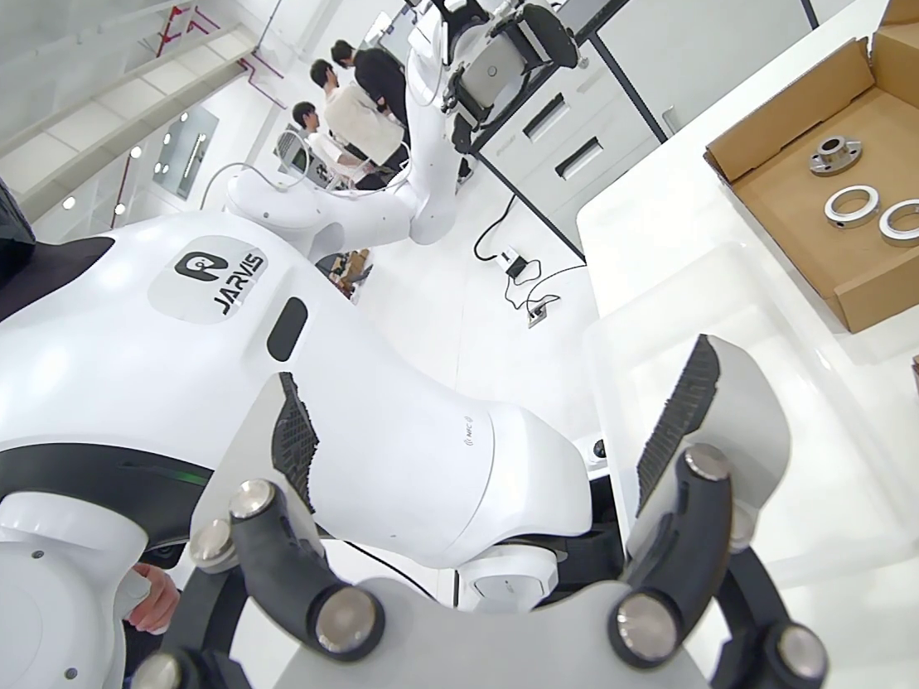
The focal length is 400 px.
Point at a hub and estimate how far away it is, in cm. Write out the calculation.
Location: (834, 156)
Endpoints: (810, 169), (858, 141)
Apparent size = √((858 − 810)² + (169 − 141)²) = 56 px
Physical size ≈ 5.9 cm
Depth = focal length × physical size / apparent size = 400 × 5.9 / 56 = 42.1 cm
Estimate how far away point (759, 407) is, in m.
0.078
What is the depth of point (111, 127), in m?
3.917
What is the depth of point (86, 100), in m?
3.793
